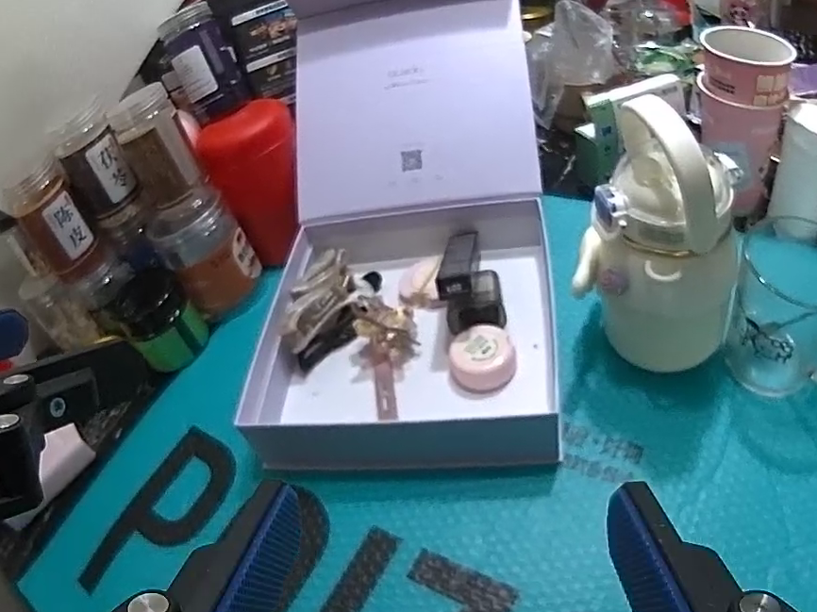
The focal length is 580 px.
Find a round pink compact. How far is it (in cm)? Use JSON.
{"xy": [484, 360], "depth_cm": 42.0}
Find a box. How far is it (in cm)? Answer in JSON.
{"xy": [416, 126], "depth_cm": 49.7}
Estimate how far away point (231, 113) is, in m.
0.512
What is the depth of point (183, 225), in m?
0.474
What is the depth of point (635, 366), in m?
0.422
